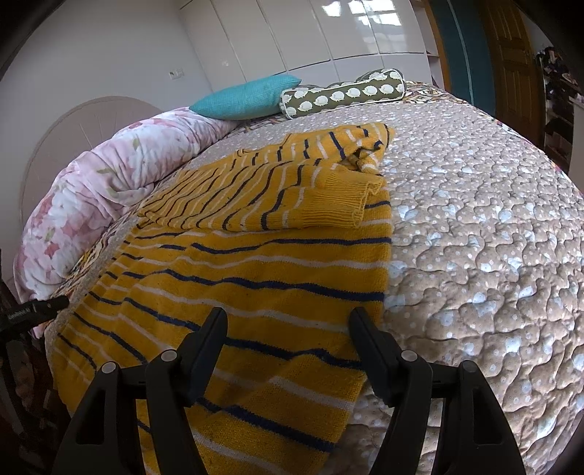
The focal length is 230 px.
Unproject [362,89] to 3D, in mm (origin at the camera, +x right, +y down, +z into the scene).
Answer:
(231, -502, 532)

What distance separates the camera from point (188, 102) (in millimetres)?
1654

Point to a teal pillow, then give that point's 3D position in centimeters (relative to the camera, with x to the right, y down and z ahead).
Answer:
[248,96], at (-14.3, -55.8, 65.9)

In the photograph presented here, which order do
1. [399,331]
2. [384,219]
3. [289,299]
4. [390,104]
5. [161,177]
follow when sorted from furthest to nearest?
[161,177] > [390,104] > [384,219] > [289,299] > [399,331]

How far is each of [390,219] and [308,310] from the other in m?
0.10

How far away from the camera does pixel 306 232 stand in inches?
6.81

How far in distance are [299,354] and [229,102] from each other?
858 millimetres

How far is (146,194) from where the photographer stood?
601mm

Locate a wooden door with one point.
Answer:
(511, 72)

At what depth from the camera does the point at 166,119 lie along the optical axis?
0.61 metres

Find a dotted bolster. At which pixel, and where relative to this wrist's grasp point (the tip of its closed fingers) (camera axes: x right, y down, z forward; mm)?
(343, 92), offset (171, -529, 425)

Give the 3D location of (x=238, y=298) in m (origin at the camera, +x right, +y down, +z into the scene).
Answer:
(-0.033, 0.031, 0.143)

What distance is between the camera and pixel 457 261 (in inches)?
4.72

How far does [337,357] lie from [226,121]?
3.277ft

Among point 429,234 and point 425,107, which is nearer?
point 429,234

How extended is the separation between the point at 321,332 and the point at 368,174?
0.489 ft

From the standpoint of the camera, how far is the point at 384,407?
0.08 metres

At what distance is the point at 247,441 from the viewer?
70 millimetres

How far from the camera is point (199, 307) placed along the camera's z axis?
14.6cm

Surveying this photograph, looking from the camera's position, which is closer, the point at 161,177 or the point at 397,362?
the point at 397,362
